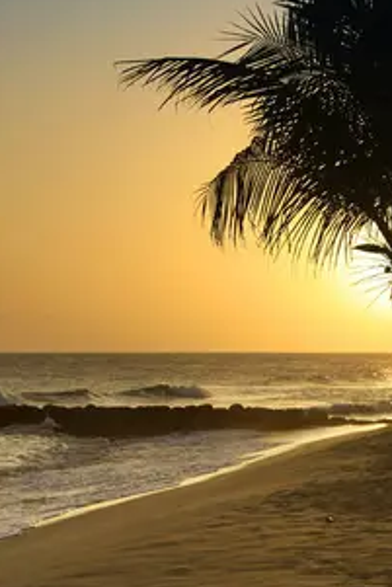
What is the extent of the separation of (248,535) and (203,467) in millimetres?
11391

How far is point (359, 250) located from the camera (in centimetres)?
563

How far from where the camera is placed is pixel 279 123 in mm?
5792

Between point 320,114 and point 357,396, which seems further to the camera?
point 357,396

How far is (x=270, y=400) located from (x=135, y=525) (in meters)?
49.3

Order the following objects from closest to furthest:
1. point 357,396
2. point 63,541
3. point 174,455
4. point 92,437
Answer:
1. point 63,541
2. point 174,455
3. point 92,437
4. point 357,396

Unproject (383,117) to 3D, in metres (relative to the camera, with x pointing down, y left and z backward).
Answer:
(-0.90, -0.97, -5.48)

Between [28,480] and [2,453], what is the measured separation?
8871 millimetres

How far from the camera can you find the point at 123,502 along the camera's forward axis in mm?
17438

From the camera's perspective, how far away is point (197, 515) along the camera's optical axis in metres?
14.6

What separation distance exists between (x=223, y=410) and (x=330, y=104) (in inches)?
1661

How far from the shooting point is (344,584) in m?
10.0

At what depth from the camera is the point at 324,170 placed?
567cm

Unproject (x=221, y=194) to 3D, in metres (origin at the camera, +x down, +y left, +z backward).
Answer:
(-0.61, -0.16, -6.58)

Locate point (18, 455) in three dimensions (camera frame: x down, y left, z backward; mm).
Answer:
(4832, 5288, -31568)

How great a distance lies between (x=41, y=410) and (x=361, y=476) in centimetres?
3327

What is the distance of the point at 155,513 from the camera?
15397mm

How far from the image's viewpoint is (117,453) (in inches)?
1242

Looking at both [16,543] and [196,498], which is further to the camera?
[196,498]

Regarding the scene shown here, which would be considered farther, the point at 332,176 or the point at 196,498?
the point at 196,498

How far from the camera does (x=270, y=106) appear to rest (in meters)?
5.84

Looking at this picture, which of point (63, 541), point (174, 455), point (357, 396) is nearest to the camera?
point (63, 541)

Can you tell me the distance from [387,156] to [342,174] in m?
0.25
